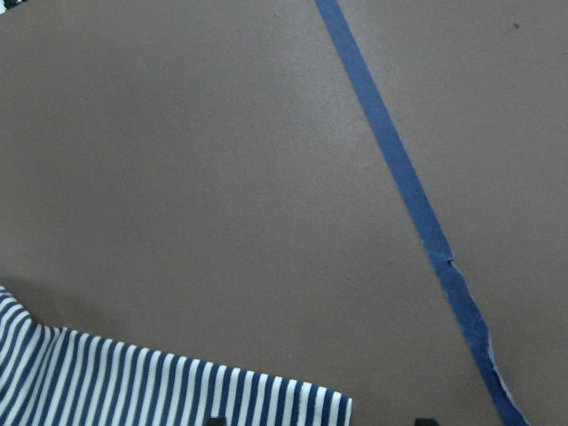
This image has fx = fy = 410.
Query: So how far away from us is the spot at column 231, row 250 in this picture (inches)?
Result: roughly 7.6 inches
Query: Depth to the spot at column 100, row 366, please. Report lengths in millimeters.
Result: roughly 190 millimeters
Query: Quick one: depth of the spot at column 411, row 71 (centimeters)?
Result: roughly 19.9 centimeters
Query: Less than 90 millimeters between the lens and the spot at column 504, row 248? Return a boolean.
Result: false
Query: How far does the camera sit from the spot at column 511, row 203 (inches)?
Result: roughly 7.0 inches
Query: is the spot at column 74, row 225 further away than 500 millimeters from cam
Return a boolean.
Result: false
